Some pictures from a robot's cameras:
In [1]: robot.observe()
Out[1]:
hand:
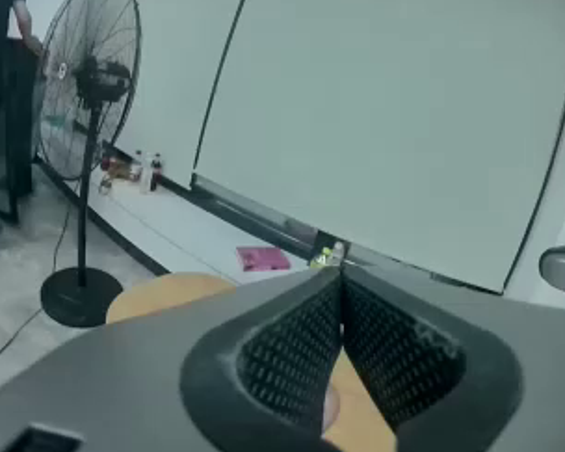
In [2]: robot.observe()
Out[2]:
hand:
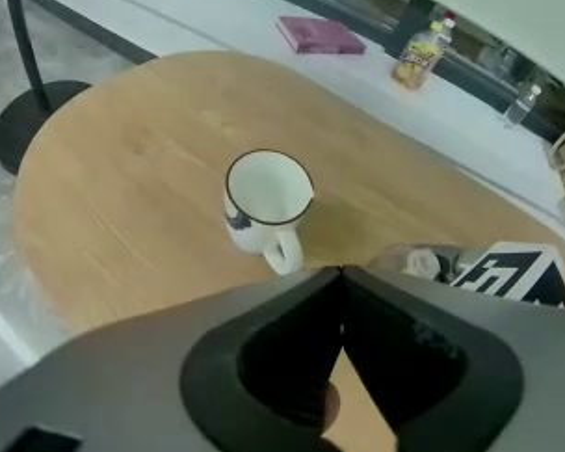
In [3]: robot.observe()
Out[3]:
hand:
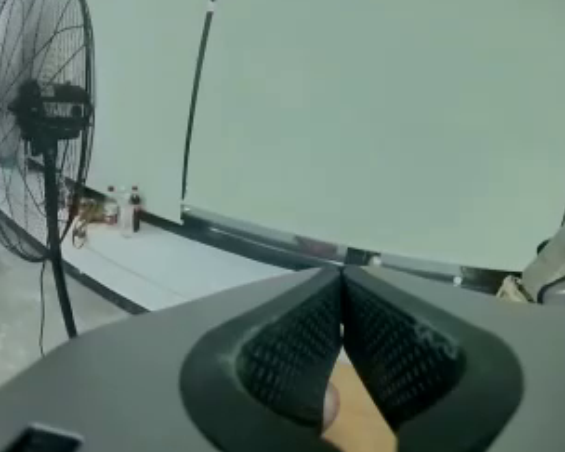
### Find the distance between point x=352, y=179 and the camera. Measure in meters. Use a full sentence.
From the viewpoint of this photo, point x=352, y=179 is 1.09 m away.

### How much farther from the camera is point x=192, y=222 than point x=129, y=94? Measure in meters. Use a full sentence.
The difference in camera distance, point x=192, y=222 minus point x=129, y=94, is 0.30 m.

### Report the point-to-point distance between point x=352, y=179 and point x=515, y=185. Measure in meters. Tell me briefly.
From point x=352, y=179 to point x=515, y=185 it is 0.69 m.

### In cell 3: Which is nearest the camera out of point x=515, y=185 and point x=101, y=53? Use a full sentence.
Of point x=101, y=53 and point x=515, y=185, the one nearer the lens is point x=515, y=185.

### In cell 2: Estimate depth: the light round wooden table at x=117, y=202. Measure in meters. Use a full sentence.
The camera depth at the light round wooden table at x=117, y=202 is 0.31 m.

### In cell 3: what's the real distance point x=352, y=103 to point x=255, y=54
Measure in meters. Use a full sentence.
The real-world distance between point x=352, y=103 and point x=255, y=54 is approximately 0.46 m.

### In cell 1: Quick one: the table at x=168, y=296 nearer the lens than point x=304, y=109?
Yes

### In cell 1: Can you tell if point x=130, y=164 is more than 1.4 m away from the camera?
Yes

